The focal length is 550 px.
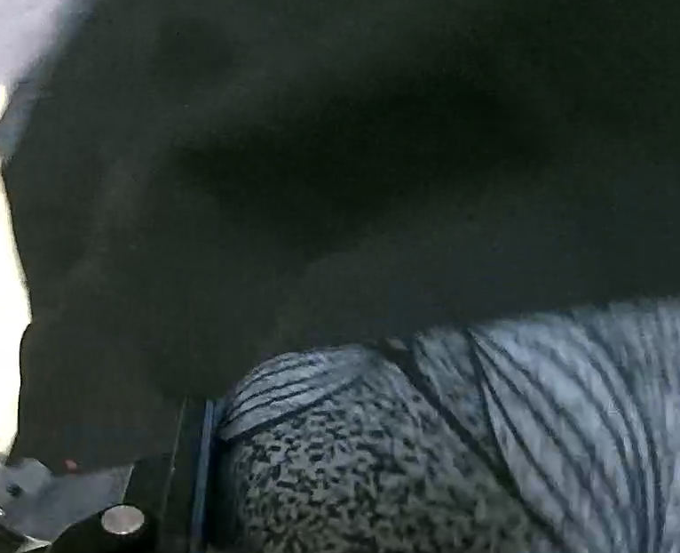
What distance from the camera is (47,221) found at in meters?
0.304

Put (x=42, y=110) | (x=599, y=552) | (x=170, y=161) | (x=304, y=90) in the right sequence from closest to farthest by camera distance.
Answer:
(x=599, y=552) < (x=304, y=90) < (x=170, y=161) < (x=42, y=110)

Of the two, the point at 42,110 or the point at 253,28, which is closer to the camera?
the point at 253,28

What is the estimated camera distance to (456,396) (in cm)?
10.6

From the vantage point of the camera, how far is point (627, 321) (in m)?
0.104

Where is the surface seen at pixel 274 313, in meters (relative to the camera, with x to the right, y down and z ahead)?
(-0.020, 0.012, 0.169)

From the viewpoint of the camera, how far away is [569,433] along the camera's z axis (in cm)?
9.4

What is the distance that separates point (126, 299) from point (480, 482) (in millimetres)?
191

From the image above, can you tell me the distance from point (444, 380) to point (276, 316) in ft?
0.238

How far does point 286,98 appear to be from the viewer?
0.153 m

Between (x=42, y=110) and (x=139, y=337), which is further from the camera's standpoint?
(x=42, y=110)

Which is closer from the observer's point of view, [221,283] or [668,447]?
[668,447]

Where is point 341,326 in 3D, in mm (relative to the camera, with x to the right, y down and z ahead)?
(0, 14, 153)

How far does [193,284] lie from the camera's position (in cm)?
19.5

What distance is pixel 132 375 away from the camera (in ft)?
0.769

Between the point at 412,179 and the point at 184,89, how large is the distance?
0.115 metres

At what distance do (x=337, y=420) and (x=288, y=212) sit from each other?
0.075m

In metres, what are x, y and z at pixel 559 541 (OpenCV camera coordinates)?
(0.040, 0.045, 0.080)

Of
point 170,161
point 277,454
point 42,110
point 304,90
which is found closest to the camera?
point 277,454

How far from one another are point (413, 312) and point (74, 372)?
8.72 inches

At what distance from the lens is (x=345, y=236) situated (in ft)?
0.496

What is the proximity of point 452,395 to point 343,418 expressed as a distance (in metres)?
0.023

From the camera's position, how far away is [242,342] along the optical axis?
179mm
